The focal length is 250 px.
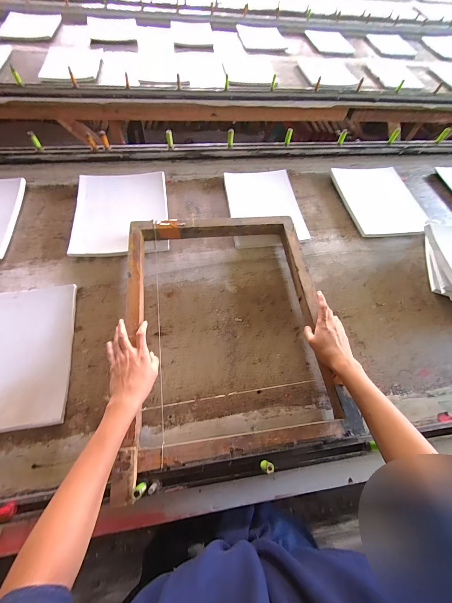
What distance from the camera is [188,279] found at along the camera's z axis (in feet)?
1.926

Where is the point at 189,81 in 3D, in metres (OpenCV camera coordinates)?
(-0.157, -0.944, 1.059)

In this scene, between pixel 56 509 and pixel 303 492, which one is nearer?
pixel 56 509

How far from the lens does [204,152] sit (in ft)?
2.549

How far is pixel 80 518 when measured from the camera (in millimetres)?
277

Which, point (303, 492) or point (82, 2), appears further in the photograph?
point (82, 2)

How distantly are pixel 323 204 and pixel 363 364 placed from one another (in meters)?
0.477

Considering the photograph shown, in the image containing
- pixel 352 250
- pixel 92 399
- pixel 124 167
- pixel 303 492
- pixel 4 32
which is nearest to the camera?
pixel 303 492

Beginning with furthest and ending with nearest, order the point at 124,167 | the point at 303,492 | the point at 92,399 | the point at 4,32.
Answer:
the point at 4,32 → the point at 124,167 → the point at 92,399 → the point at 303,492

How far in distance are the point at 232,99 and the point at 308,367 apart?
106.9 centimetres

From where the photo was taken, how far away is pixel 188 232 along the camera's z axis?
23.96 inches

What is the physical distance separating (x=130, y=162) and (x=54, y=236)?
0.330 m

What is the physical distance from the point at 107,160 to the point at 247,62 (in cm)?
98.5

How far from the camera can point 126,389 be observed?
1.263 feet

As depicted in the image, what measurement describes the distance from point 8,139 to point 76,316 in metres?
1.058

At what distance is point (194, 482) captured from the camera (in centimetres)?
38.0

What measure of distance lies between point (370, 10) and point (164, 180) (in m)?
2.205

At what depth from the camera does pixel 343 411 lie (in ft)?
1.426

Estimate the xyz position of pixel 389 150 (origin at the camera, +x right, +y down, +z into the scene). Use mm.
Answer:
(576, -531, 868)

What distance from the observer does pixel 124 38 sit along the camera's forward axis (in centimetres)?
121.1

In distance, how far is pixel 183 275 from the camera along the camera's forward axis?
0.590m

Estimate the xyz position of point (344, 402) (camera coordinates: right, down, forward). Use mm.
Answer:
(210, 179, 437)

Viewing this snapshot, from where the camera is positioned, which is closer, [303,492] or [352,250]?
[303,492]
